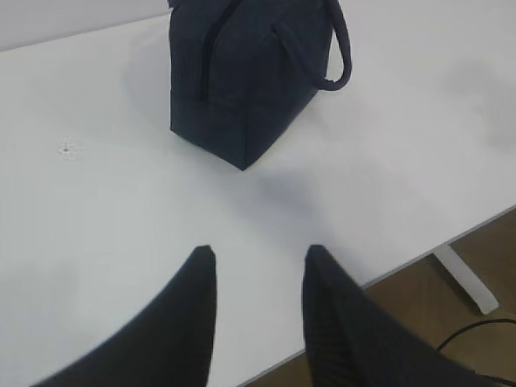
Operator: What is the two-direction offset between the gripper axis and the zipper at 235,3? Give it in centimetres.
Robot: left by 2.2 centimetres / up by 7.0 centimetres
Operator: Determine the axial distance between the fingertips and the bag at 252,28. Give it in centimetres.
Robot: 35.8 centimetres
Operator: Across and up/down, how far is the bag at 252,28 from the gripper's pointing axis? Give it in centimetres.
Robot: left by 0.4 centimetres / up by 4.7 centimetres
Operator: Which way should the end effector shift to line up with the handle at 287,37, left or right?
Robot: right
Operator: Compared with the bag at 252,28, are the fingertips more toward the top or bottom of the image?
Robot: bottom
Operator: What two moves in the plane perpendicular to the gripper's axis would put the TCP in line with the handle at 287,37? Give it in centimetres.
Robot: right by 3.2 centimetres / up by 3.8 centimetres
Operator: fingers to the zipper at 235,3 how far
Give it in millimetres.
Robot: 386 millimetres
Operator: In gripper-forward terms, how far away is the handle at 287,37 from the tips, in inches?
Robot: 14.3 inches
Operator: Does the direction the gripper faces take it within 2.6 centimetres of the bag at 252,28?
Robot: no
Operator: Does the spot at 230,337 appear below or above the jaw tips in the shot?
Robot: below
